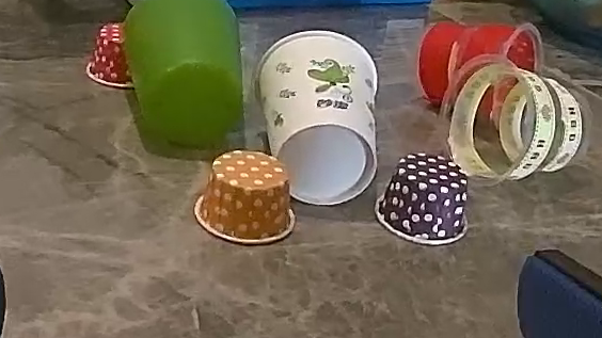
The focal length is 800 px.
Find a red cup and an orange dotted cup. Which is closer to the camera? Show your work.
Red cup: at (446, 47), depth ≈ 52.3 cm
Orange dotted cup: at (244, 202), depth ≈ 36.8 cm
Compare the depths: 36.8 < 52.3
Closer to the camera: orange dotted cup
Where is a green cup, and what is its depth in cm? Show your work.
Location: (179, 33)
Edge pixels: (130, 69), (240, 63)
Apparent size = √((240 − 130)² + (69 − 63)²) = 110 px
Physical size ≈ 6.2 cm
Distance from the camera = focal length × physical size ÷ apparent size = 800 × 6.2 ÷ 110 = 45.1 cm
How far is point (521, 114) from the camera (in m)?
0.432
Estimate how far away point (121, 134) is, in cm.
45.1
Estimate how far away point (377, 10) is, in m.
0.733
